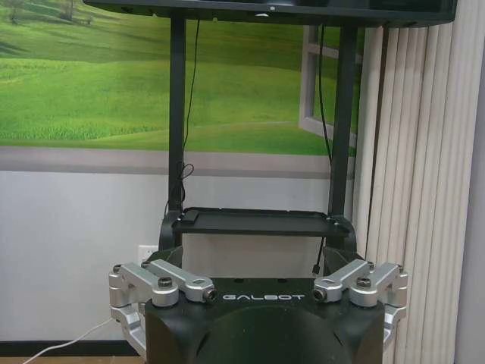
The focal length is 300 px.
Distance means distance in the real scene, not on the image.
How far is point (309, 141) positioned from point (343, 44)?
321 mm

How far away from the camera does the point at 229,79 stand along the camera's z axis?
1008 millimetres

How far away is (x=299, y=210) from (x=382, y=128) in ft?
1.285

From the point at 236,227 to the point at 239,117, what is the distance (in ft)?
1.359

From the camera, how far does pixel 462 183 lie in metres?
0.955

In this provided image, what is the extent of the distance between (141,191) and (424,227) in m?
0.961

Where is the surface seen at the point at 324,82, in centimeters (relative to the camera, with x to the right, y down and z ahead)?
(29.8, -35.4, 102.3)

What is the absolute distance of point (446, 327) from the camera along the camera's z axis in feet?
3.303

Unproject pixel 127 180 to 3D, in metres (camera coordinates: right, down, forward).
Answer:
(-0.388, -0.012, 1.034)

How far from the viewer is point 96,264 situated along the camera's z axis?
1067 mm

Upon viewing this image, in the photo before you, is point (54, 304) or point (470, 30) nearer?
point (470, 30)

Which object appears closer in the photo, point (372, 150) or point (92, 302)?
point (372, 150)

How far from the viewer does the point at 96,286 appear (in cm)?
107.8

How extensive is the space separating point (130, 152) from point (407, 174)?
92.0 centimetres

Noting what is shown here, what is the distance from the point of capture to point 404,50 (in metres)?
0.903

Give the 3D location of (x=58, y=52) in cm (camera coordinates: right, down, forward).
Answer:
(-59.1, -43.5, 96.6)

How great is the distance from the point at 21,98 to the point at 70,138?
7.86 inches

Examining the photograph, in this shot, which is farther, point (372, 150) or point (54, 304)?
point (54, 304)

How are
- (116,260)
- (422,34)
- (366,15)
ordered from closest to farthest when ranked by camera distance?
(366,15) → (422,34) → (116,260)

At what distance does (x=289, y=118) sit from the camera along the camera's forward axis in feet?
3.400

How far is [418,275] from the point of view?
98.1cm

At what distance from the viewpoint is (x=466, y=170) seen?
952mm

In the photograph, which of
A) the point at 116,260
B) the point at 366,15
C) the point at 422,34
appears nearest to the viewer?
the point at 366,15
